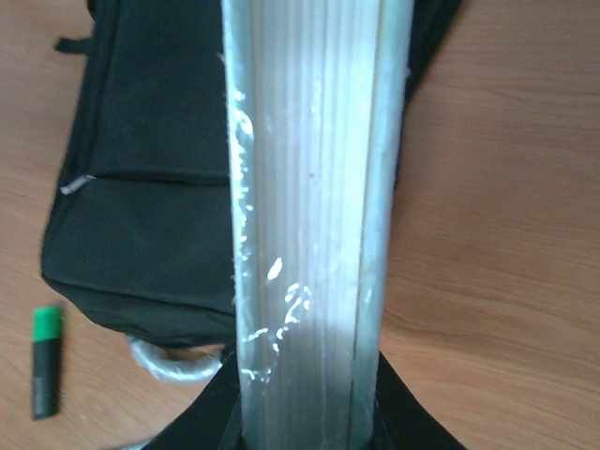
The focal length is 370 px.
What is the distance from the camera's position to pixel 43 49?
1.760 feet

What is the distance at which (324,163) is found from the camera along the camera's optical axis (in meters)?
0.062

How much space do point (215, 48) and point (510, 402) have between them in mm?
369

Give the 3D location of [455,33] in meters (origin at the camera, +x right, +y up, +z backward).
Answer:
(0.143, 0.177, -0.337)

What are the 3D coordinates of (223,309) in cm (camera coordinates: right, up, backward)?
(-5.7, -6.3, -27.0)

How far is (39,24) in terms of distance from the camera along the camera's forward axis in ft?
1.829

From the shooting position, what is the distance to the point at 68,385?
14.07 inches

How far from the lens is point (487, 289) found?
0.269 meters

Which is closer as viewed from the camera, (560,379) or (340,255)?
(340,255)

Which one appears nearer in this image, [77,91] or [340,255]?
[340,255]

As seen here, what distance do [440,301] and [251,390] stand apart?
0.239m

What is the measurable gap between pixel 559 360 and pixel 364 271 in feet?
0.834

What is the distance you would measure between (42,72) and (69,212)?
0.988 feet

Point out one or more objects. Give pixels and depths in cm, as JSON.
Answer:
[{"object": "book", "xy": [309, 216], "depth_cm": 6.4}, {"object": "bag", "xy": [141, 187], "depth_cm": 33.3}]

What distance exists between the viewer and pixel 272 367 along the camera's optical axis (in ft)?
0.223

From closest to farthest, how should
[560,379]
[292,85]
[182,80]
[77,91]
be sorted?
1. [292,85]
2. [560,379]
3. [182,80]
4. [77,91]

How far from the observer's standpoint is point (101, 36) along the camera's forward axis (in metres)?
0.396

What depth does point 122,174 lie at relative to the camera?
0.344m
